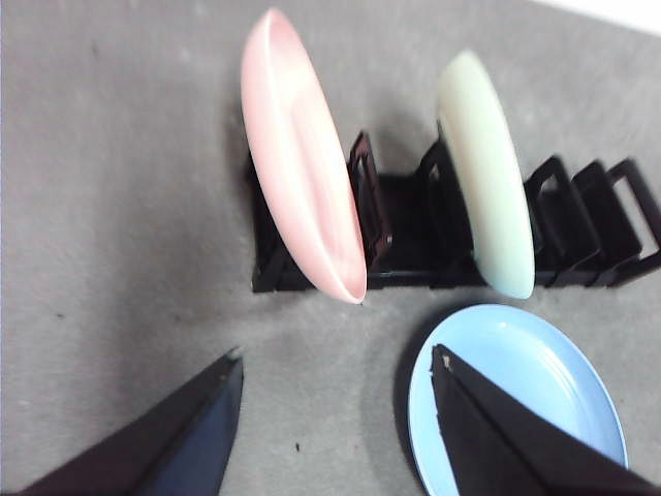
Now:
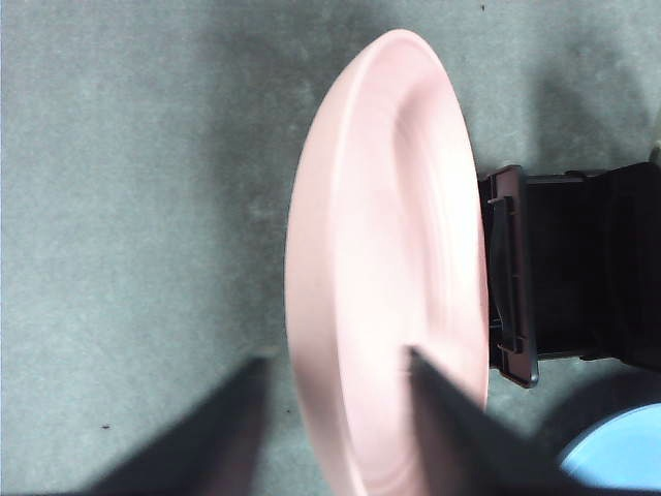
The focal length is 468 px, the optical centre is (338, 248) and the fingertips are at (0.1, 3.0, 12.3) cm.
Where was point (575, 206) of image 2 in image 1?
[410, 192]
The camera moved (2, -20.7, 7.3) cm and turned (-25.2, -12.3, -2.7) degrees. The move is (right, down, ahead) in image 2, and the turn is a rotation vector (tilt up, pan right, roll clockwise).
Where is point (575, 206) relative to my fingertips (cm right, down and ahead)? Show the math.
Match in image 1: (410, 192)
Lens distortion: small
With the camera's turn undone = (410, 192) rotated by (25.2, 12.3, 2.7) degrees = (552, -51)
Shift in y = -51 − 206 = -257 px
Pixels from centre = -51 − 248 = -299 px
Depth = (focal length × move down − pixels from centre × move ahead) / shift = (468 × (-20.7) − (-299) × 7.3) / (-257) = (-9687.6 − (-2182.7)) / (-257) = -7504.9 / (-257) = 29.2 cm
Right of the camera = (x − centre x) × depth / focal length = (575 − 338) × 29.2 / 468 = 14.8 cm
Down from the camera = (y − centre y) × depth / focal length = (206 − 248) × 29.2 / 468 = -2.6 cm
From the fingertips = (right, down, depth) − fingertips = (14.8, -2.6, 29.2) − (0.1, 3.0, 12.3) = (14.7, -5.6, 16.9) cm
Between the fingers? no
